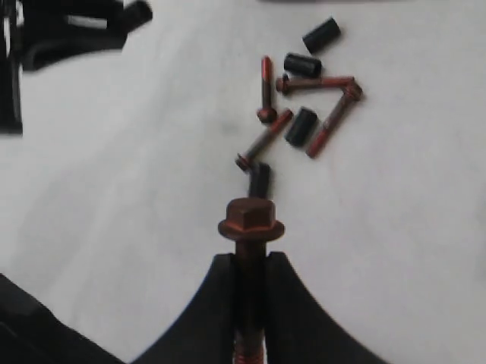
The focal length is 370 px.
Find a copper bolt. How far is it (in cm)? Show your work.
Location: (285, 85)
Opposite edges: (276, 84), (348, 84)
Span in pixels = 348 - 276 = 72 px
Physical span ≈ 7.3 cm
Depth = focal length × physical span / span in pixels = 370 × 7.3 / 72 = 37.5 cm
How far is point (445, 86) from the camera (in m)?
0.319
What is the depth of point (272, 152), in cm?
37.2
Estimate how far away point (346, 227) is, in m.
0.320
